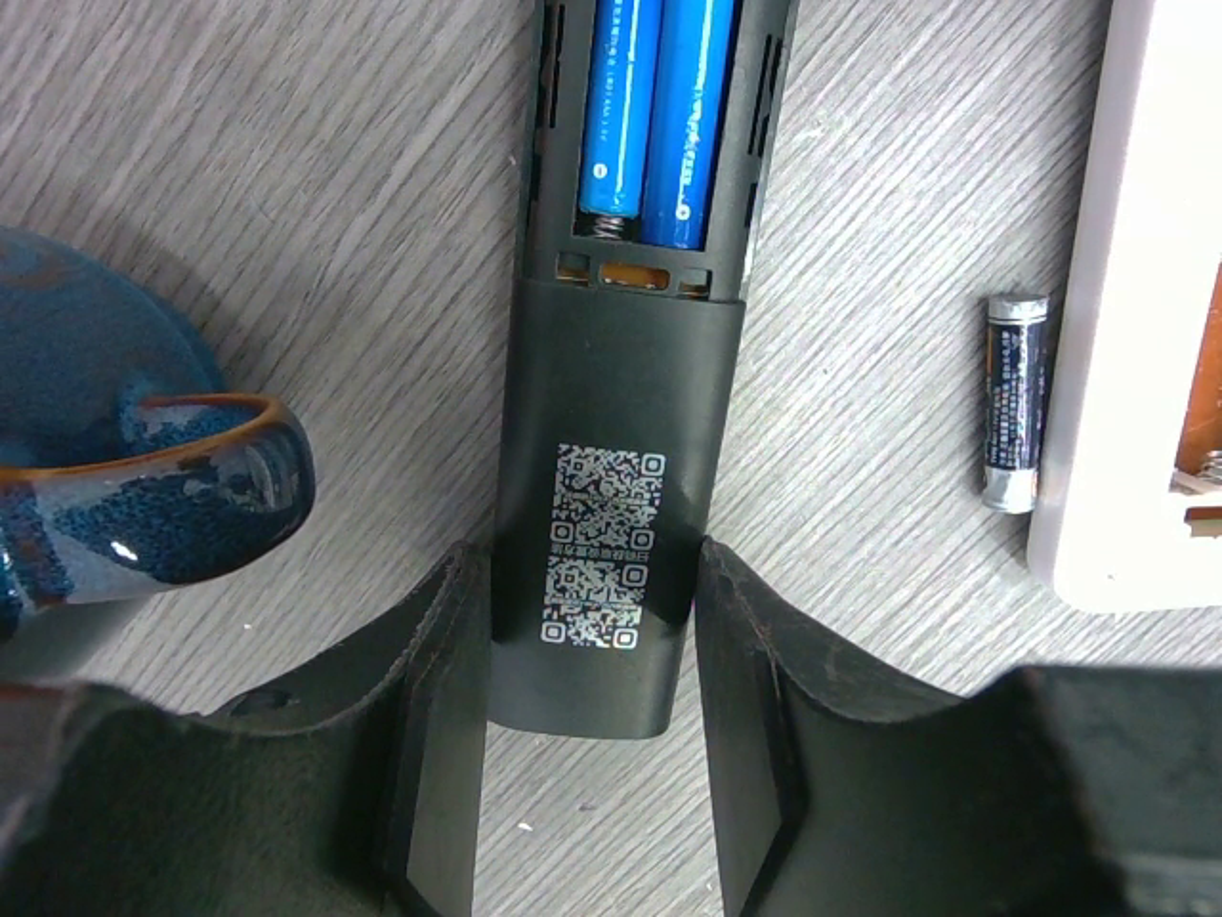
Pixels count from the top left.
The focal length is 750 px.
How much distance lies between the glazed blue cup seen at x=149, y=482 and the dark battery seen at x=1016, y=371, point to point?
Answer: Straight-line distance, the glazed blue cup seen at x=149, y=482 to the dark battery seen at x=1016, y=371: 5.4 inches.
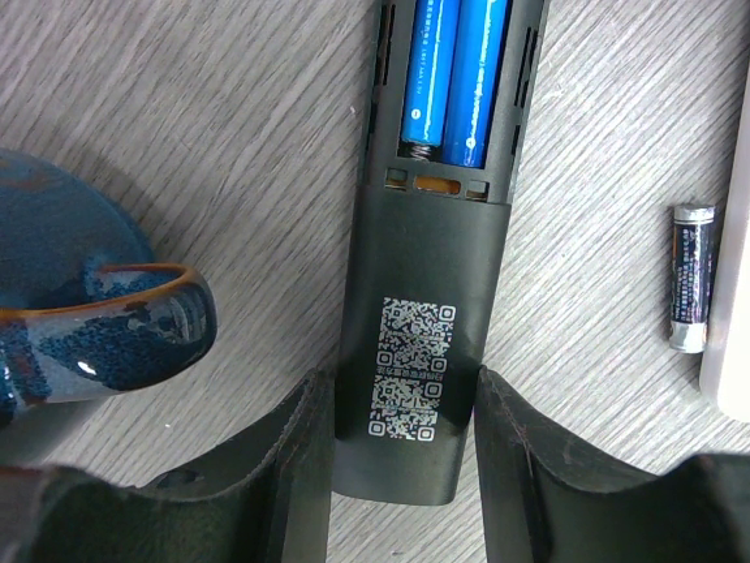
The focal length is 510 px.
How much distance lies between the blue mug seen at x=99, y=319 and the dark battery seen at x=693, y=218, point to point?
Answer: Straight-line distance, the blue mug seen at x=99, y=319 to the dark battery seen at x=693, y=218: 5.4 inches.
